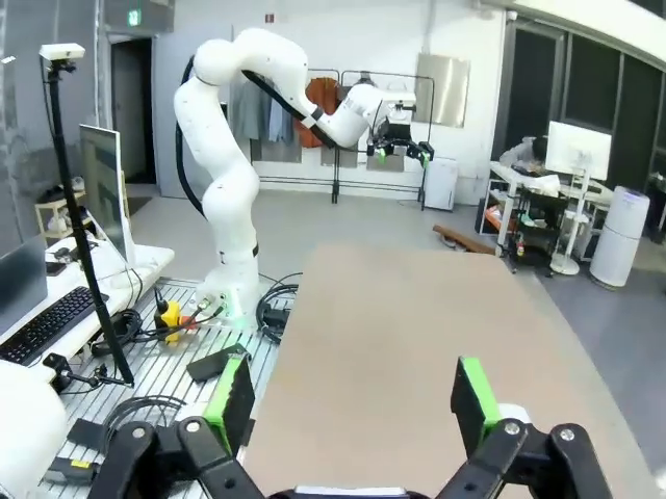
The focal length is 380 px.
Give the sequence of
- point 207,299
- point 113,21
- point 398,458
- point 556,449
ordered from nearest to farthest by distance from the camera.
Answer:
point 556,449 < point 398,458 < point 207,299 < point 113,21

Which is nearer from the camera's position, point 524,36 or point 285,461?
point 285,461

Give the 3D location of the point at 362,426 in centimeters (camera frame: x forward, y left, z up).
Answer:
(54.4, -5.9, -25.4)

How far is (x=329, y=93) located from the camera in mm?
3906

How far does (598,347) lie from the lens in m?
1.80

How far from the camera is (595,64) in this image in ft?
10.83

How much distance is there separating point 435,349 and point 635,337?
211.7 cm

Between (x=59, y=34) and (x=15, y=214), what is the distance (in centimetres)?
179.7

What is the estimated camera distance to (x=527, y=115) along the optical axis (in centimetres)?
378.2

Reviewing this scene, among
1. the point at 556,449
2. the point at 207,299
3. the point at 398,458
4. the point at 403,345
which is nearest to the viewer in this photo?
the point at 556,449

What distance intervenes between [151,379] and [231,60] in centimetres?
76.2

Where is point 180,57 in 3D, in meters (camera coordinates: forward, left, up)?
(3.821, 1.689, 2.396)

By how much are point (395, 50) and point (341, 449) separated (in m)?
4.17

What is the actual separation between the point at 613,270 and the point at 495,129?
2.20 meters

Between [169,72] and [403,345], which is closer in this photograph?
[403,345]

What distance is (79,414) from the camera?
0.68 meters

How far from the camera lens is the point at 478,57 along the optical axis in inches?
140.39

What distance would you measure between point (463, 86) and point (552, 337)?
3882 millimetres

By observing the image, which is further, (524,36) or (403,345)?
(524,36)

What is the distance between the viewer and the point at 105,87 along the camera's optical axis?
349.1 centimetres

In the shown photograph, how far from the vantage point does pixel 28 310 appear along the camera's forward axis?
0.86 metres

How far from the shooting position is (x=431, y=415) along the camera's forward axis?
1.799 ft

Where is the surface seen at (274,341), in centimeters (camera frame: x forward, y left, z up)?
(95.6, 12.8, -20.7)
